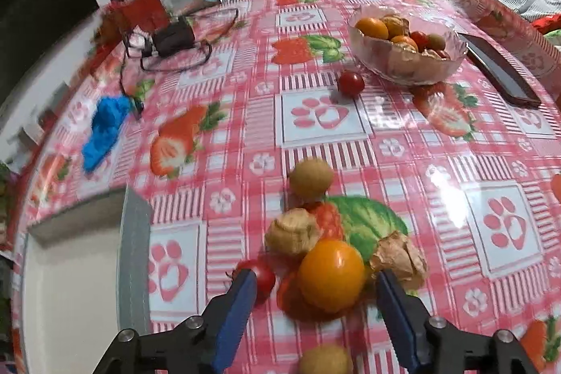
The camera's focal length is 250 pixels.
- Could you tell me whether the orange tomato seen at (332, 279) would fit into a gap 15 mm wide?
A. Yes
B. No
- B
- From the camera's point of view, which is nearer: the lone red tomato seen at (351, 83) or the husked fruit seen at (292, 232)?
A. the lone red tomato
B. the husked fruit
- B
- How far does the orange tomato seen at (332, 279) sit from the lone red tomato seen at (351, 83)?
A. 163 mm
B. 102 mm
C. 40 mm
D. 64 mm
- A
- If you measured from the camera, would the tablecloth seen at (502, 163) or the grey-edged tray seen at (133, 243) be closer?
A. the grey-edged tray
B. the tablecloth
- A
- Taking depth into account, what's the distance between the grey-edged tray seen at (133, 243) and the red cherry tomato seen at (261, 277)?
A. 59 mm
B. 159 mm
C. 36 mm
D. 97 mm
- D
